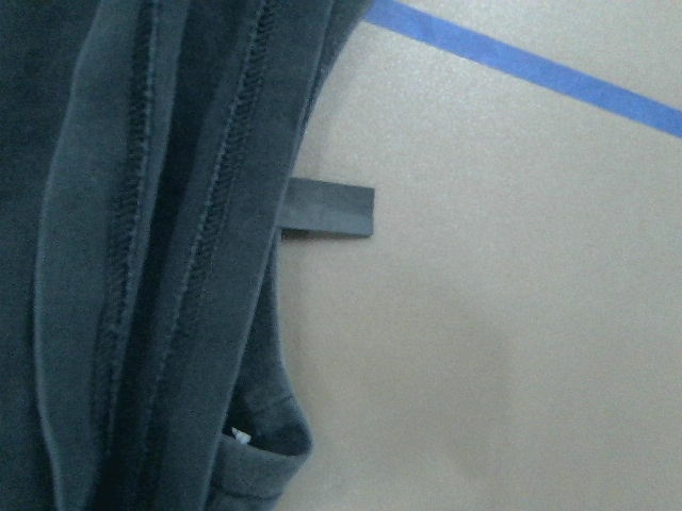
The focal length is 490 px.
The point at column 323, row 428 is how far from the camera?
0.167 m.

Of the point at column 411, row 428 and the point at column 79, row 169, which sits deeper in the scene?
The point at column 411, row 428.

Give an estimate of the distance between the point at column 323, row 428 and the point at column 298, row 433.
0.010 m.

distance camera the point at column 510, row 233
0.180 m.

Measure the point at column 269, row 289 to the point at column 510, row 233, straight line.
0.089 m.

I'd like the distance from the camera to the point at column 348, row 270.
0.169 m.

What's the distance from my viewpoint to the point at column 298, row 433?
0.160 m.

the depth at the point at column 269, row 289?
0.162 m.

